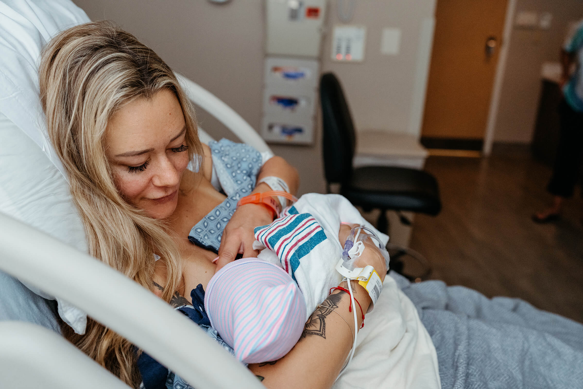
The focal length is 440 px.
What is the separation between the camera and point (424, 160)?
181 inches

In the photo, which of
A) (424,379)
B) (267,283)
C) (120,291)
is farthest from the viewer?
(424,379)

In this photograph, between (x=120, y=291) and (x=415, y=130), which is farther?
(x=415, y=130)

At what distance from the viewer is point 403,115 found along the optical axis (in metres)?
2.87

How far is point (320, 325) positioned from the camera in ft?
2.43

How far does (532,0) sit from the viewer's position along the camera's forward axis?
4.32 metres

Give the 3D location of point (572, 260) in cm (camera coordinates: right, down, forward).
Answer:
(172, 41, 269)

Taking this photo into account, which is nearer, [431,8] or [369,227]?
[369,227]

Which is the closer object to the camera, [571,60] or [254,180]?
[254,180]

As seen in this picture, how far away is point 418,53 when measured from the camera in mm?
2701

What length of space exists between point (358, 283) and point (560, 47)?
4.82m

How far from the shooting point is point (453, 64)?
4.60 m

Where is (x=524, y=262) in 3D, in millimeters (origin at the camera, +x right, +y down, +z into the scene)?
(1413, 414, 2666)

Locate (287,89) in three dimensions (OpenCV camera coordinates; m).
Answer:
(-0.02, -0.61, 2.55)

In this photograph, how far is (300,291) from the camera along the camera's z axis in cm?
76

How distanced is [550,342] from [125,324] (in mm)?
1030

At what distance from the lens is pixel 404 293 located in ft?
4.04

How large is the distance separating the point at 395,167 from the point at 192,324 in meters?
1.96

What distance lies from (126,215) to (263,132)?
1886 mm

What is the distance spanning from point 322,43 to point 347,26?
0.25m

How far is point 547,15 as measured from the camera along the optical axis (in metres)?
4.37

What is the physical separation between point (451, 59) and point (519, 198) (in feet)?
5.72

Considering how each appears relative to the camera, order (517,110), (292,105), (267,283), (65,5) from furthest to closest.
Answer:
(517,110)
(292,105)
(65,5)
(267,283)
